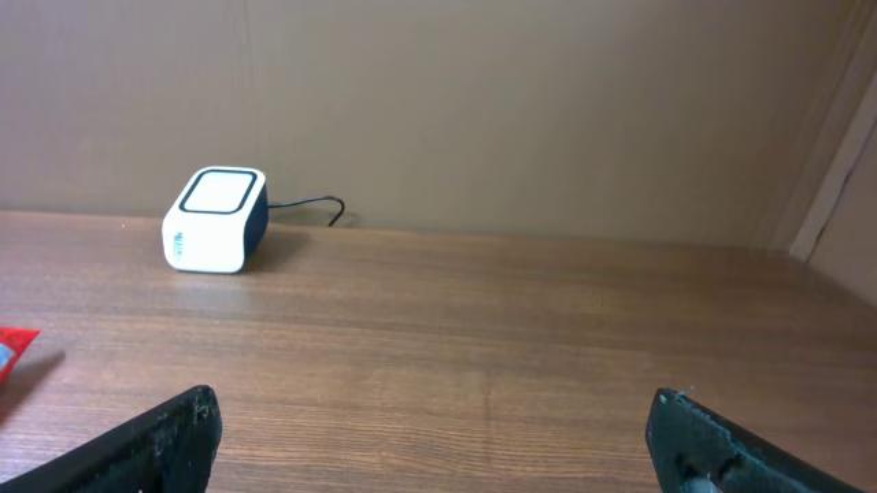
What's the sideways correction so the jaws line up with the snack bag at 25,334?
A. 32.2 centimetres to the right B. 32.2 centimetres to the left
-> B.
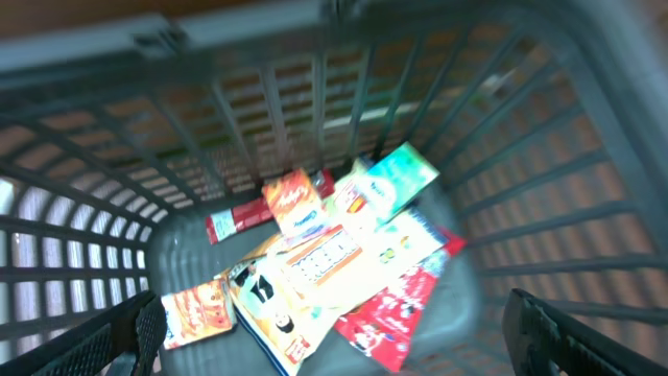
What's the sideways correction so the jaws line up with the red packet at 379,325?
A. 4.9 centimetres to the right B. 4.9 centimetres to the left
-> A.
